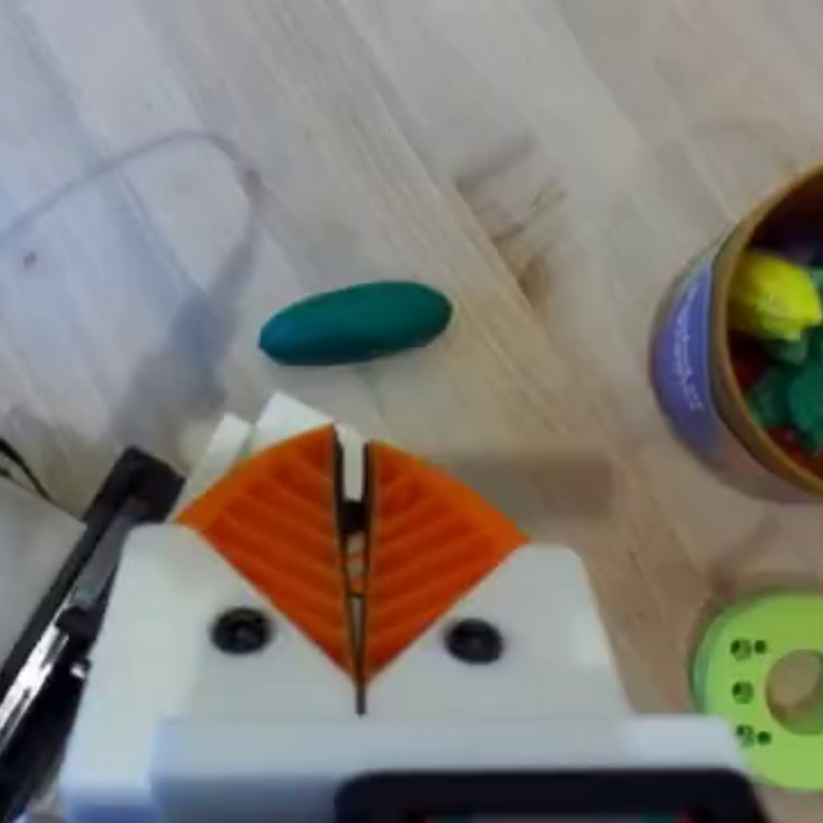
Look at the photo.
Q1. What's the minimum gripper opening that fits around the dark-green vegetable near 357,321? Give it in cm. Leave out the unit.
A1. 3.6

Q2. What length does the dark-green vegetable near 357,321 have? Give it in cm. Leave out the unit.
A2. 8.9

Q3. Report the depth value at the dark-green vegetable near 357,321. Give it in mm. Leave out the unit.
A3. 379

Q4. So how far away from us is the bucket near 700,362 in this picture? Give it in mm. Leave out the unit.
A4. 331

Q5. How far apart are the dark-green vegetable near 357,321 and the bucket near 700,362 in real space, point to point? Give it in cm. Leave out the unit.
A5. 14.5

